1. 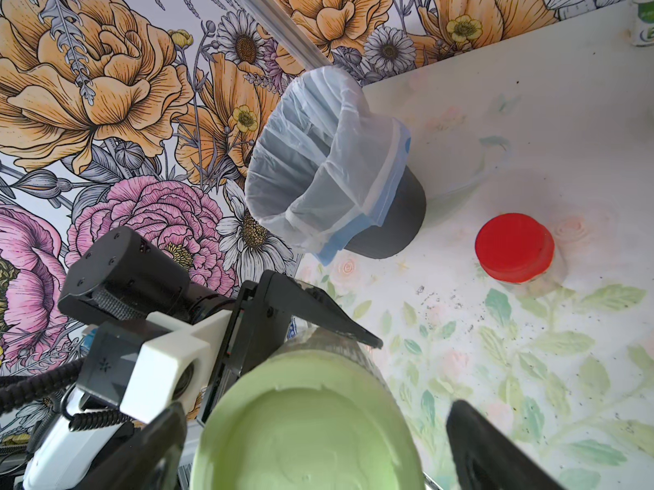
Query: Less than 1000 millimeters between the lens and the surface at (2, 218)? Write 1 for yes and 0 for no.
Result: 1
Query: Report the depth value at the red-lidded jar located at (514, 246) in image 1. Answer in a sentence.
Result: The camera's distance to the red-lidded jar located at (514, 246) in image 1 comes out to 305 millimeters.
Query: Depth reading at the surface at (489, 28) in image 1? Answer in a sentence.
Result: By my estimate, the surface at (489, 28) in image 1 is 531 millimeters from the camera.
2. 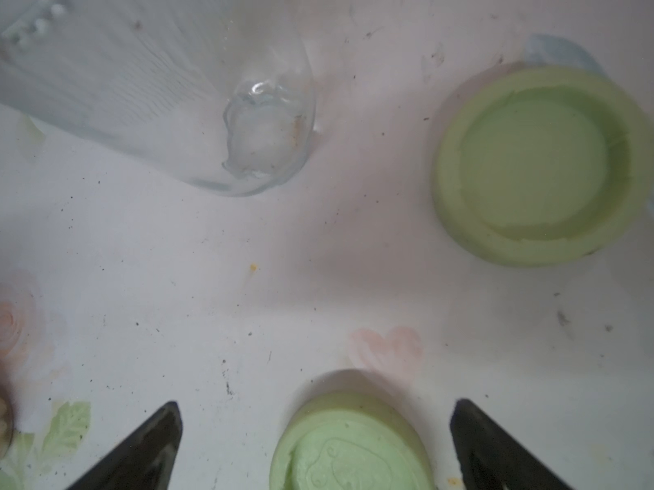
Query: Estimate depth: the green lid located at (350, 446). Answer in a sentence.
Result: Seen from the camera, the green lid located at (350, 446) lies at a depth of 133 millimeters.
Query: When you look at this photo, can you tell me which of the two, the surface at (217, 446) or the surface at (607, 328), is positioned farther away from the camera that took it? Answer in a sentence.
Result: Comparing how far the surface at (217, 446) and the surface at (607, 328) are from the camera, the farther is the surface at (217, 446).
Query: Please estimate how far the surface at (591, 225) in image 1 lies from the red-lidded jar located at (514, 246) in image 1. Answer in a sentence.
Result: Measured in 3D, the distance from the surface at (591, 225) in image 1 to the red-lidded jar located at (514, 246) in image 1 is 153 millimeters.
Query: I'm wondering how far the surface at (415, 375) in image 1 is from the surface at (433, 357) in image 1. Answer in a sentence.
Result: distance from the surface at (433, 357) in image 1 to the surface at (415, 375) in image 1 is roughly 43 millimeters
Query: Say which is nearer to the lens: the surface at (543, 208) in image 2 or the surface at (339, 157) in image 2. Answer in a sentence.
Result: Depth-wise, of the surface at (543, 208) in image 2 and the surface at (339, 157) in image 2, the nearer is the surface at (543, 208) in image 2.
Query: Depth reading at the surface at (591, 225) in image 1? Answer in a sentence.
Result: The surface at (591, 225) in image 1 has a depth from the camera of 368 millimeters.
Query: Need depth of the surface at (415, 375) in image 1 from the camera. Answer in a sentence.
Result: Measured from the camera, the surface at (415, 375) in image 1 is 462 millimeters away.
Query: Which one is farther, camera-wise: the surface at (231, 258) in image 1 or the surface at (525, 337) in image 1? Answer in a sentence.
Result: Ranking the surface at (231, 258) in image 1 and the surface at (525, 337) in image 1 by depth, the farther comes out as the surface at (231, 258) in image 1.
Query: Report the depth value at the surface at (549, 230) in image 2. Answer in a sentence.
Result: The distance from the camera to the surface at (549, 230) in image 2 is 126 millimeters.
